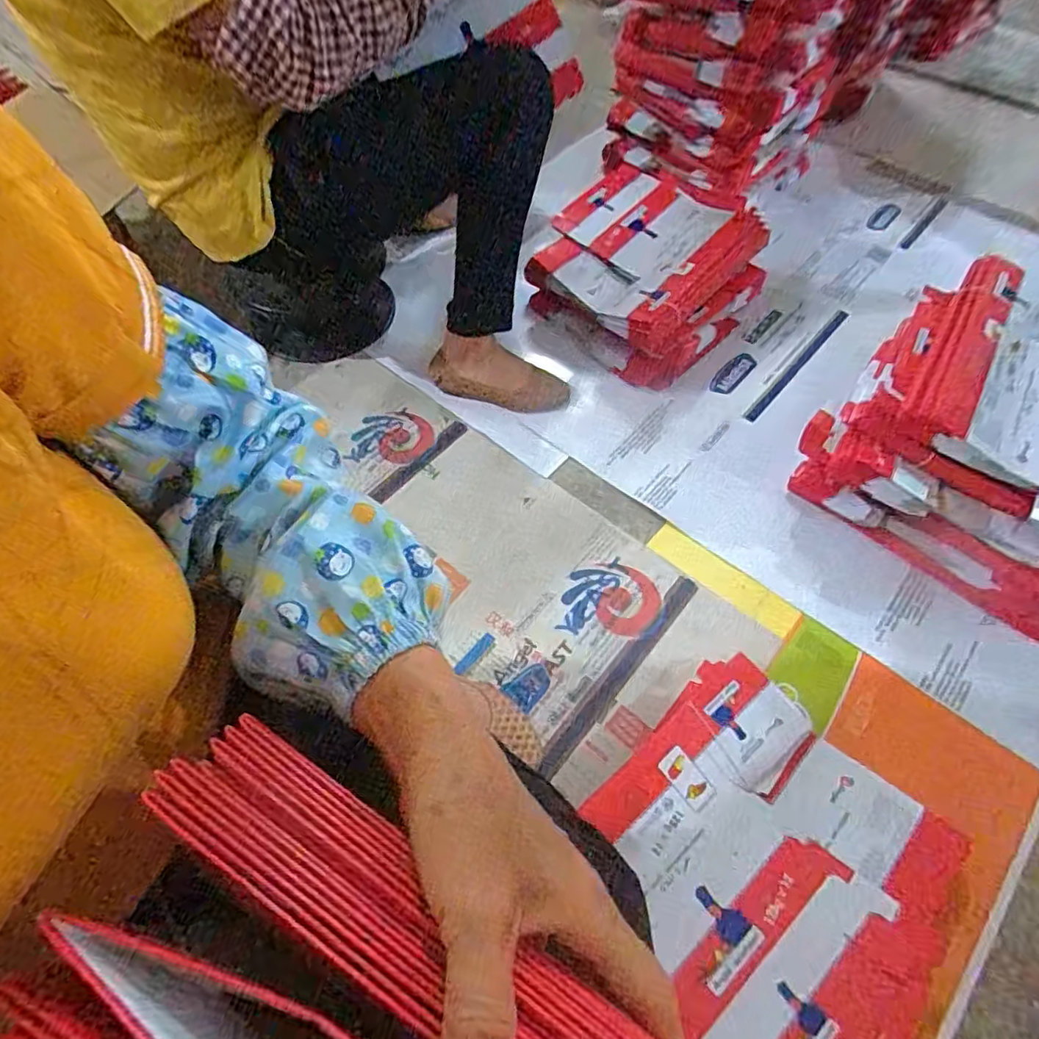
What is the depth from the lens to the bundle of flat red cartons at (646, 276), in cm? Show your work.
Edge pixels: (754, 208), (630, 384)
True span across the view: about 37.6 cm
Span in the image = sqrt((754 - 630)^2 + (384 - 208)^2) = 215 px
Focal length: about 580 px
Distance = focal length * true span / span in the image = 580 * 37.6 / 215 = 101.4 cm
